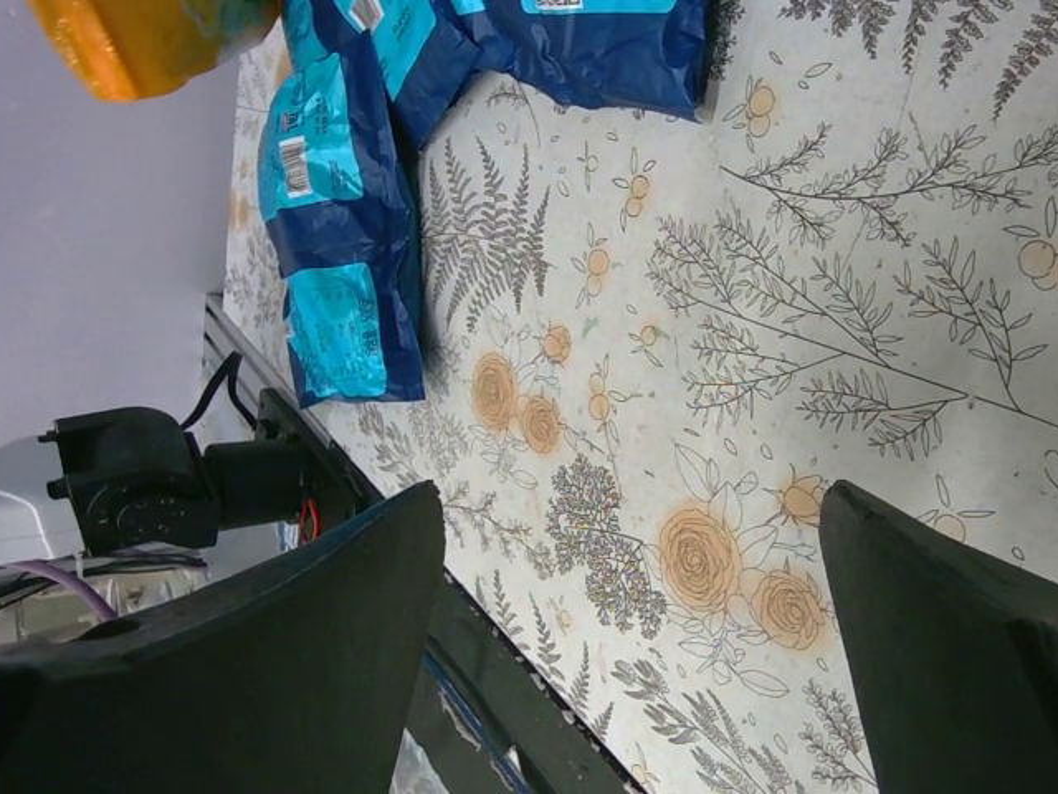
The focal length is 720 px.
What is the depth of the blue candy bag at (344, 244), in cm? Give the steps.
True span ≈ 18.6 cm
Opposite edges: (309, 64), (375, 398)
Apparent span = √((375 − 309)² + (398 − 64)²) = 340 px
Distance from the camera = focal length × true span ÷ apparent span = 720 × 18.6 ÷ 340 = 39.4 cm
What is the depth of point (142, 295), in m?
0.69
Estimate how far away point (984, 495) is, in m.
0.19
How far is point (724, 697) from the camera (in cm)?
26.4
